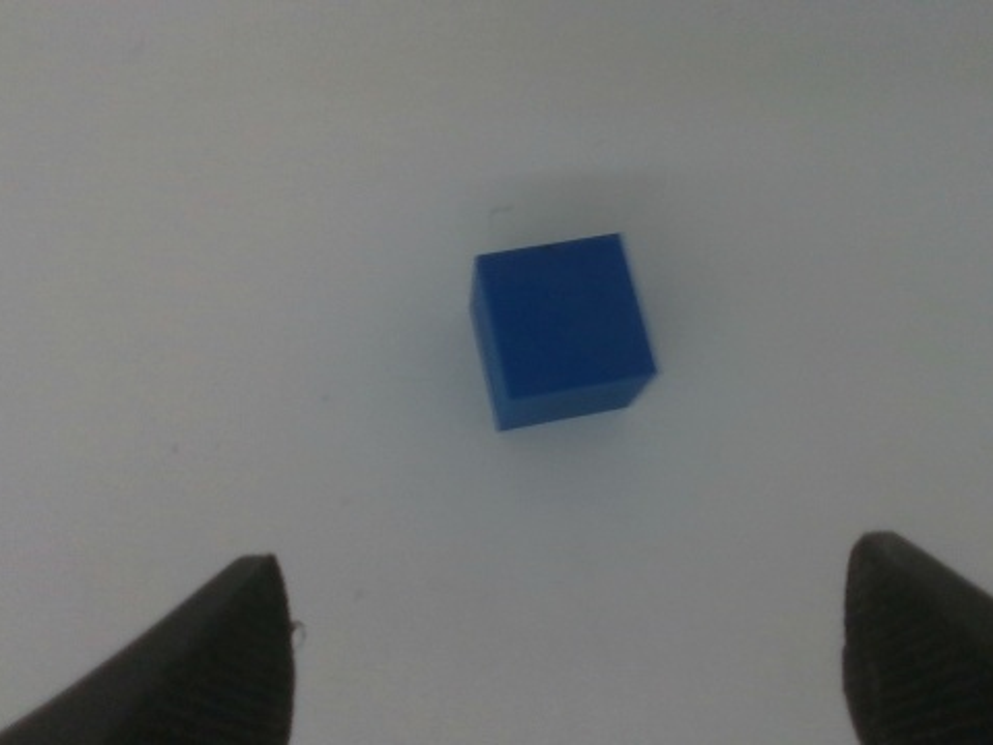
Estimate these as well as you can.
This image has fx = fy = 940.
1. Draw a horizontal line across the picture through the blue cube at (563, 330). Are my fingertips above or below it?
Below.
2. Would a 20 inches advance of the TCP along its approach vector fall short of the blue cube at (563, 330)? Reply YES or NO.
NO.
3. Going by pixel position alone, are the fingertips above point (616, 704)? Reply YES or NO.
YES.
